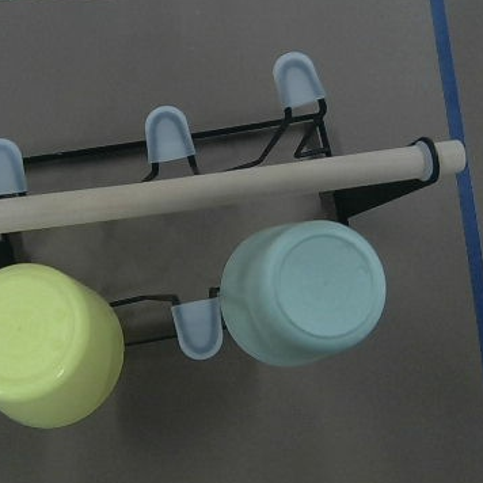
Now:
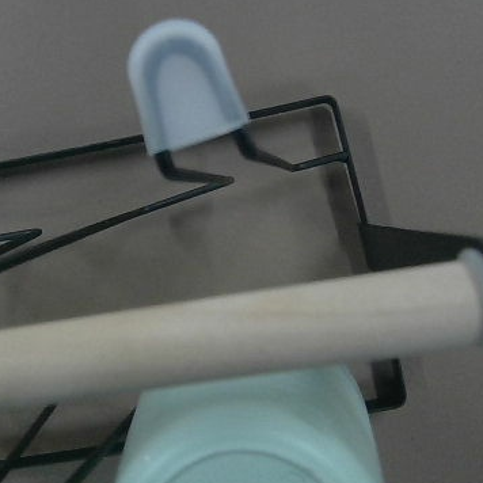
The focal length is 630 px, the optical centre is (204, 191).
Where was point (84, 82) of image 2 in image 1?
[158, 99]
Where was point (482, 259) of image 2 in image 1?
[424, 143]
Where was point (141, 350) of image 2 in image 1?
[297, 174]
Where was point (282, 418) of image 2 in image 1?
[338, 225]
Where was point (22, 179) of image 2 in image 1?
[114, 160]
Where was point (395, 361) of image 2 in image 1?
hidden
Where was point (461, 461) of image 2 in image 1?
[395, 341]
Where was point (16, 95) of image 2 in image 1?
[112, 105]
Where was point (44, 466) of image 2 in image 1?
[125, 351]
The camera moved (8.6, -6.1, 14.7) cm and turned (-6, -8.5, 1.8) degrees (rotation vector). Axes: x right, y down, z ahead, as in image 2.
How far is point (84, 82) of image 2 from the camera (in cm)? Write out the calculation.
In image 1: (158, 99)
Lens distortion: small
With the camera's turn undone = (158, 99) rotated by (6, 8.5, -1.8) degrees = (248, 30)
Shift in x = 248 − 84 = 164 px
Pixels from centre = 248 − 204 = 44 px
Depth = (focal length × move right − pixels from centre × move ahead) ÷ shift = (630 × 8.6 − 44 × 14.7) ÷ 164 = (5418 − 646.8) ÷ 164 = 4771.2 ÷ 164 = 29.1 cm
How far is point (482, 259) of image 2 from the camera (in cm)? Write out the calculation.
In image 1: (424, 143)
Lens distortion: small
With the camera's turn undone = (424, 143) rotated by (6, 8.5, -1.8) degrees = (537, 61)
Shift in y = 61 − 259 = -198 px
Pixels from centre = 61 − 191 = -130 px
Depth = (focal length × move down − pixels from centre × move ahead) ÷ shift = (630 × (-6.1) − (-130) × 14.7) ÷ (-198) = (-3843 − (-1911)) ÷ (-198) = -1932 ÷ (-198) = 9.8 cm
